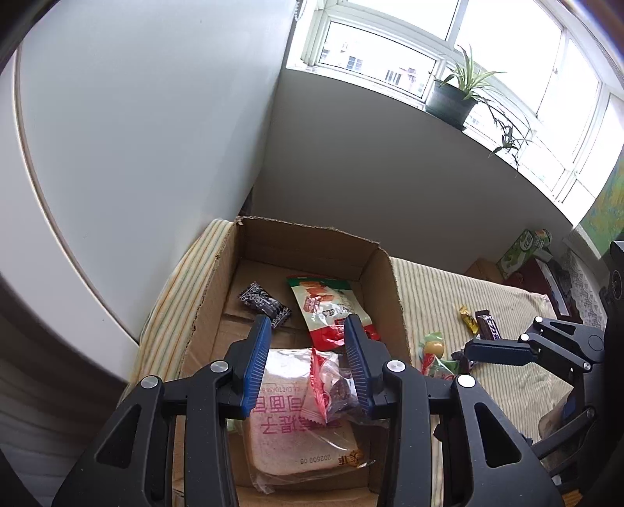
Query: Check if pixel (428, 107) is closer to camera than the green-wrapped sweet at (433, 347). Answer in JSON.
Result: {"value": false}
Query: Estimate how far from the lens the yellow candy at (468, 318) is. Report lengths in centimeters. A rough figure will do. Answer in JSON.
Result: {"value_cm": 29}
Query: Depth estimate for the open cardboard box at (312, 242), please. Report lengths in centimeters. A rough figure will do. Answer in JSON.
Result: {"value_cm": 26}
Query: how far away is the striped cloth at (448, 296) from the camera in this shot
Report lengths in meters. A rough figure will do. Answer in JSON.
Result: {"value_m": 0.32}
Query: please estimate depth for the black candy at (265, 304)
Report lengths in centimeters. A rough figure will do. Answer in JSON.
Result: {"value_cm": 23}
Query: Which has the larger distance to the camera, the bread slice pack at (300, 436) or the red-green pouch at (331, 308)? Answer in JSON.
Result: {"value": "red-green pouch"}
